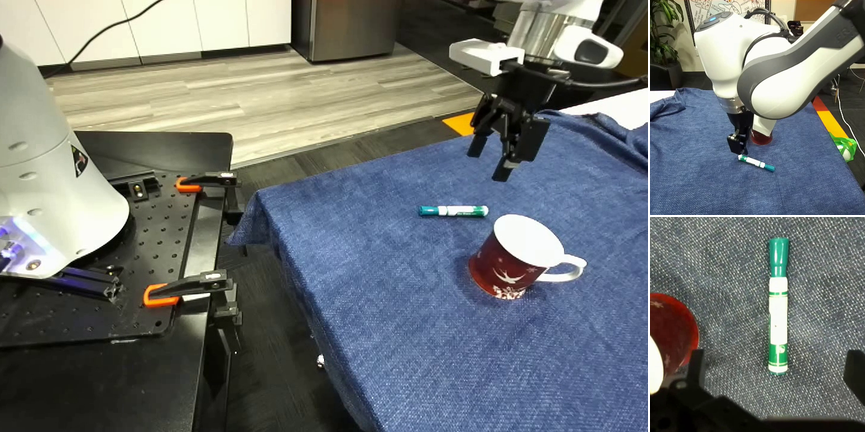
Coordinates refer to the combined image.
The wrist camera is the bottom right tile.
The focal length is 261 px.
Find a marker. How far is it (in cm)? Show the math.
Pixel: (778, 311)
Opposite edges: (777, 375), (778, 237)
Size in the image = sqrt((778 - 777)^2 + (375 - 237)^2) = 138 px
Physical size: about 13.3 cm
Depth = focal length * physical size / size in the image = 261 * 13.3 / 138 = 25.2 cm
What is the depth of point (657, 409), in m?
0.111
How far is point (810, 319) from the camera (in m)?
0.255
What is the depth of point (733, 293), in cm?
26.3
